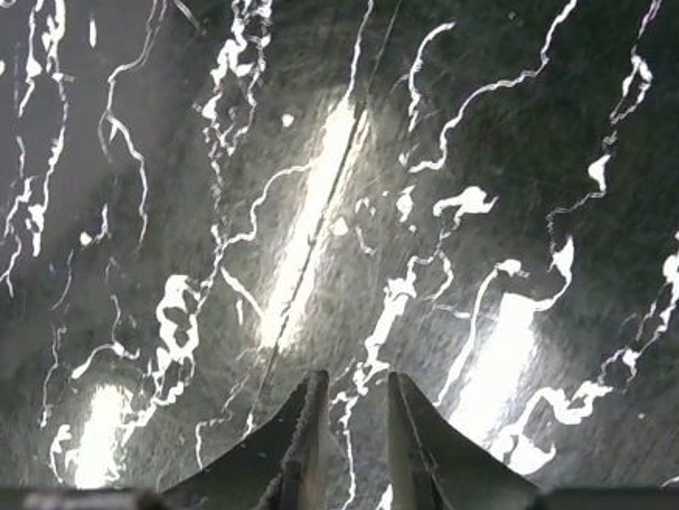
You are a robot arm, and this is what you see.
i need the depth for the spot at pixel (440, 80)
23.2 centimetres

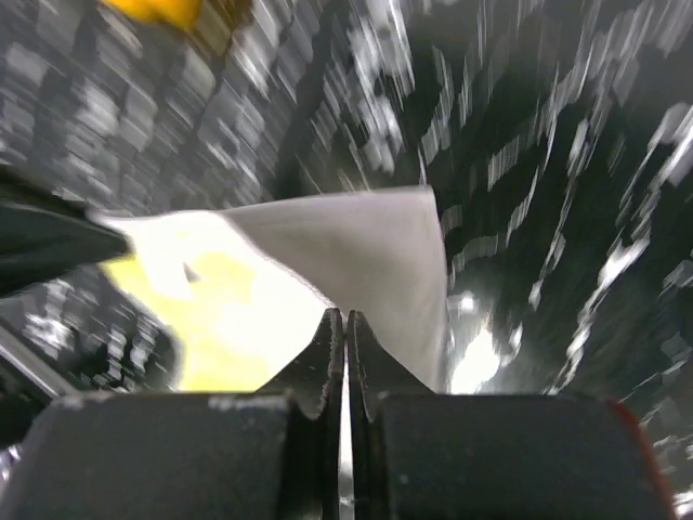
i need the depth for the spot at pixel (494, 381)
31.5 centimetres

